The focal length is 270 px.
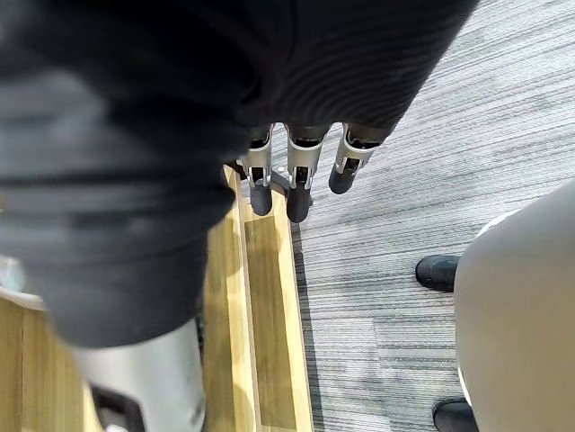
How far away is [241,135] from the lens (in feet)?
0.186

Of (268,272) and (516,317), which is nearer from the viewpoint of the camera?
(516,317)

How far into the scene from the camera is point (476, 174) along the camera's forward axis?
0.498 meters

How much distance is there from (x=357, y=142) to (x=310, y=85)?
0.215 ft

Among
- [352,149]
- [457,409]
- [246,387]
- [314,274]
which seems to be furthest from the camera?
[314,274]

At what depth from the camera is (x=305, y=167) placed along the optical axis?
5.65 inches

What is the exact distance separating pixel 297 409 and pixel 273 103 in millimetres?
579

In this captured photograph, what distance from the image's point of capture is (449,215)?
1.669 ft

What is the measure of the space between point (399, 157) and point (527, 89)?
24.1 centimetres

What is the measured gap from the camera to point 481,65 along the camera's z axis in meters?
0.518

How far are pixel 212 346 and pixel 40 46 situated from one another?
40.8 centimetres

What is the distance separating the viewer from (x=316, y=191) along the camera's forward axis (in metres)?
0.644

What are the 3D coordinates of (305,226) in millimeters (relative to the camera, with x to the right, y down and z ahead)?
(60, -4, 649)

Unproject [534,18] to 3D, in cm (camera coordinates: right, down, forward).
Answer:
(47.6, -39.3, 48.4)

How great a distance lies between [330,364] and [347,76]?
0.626 metres

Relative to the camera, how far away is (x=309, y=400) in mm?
515

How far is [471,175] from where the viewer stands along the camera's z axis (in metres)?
0.502

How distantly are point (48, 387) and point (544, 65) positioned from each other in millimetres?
890

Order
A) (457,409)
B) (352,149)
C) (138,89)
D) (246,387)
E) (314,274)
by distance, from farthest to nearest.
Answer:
(314,274) > (457,409) > (246,387) > (352,149) > (138,89)

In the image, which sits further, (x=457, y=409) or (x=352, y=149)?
(x=457, y=409)

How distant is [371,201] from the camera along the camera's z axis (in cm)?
57.9

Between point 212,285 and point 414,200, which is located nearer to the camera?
point 212,285

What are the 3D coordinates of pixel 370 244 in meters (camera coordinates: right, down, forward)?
(0.191, 0.035, 0.570)
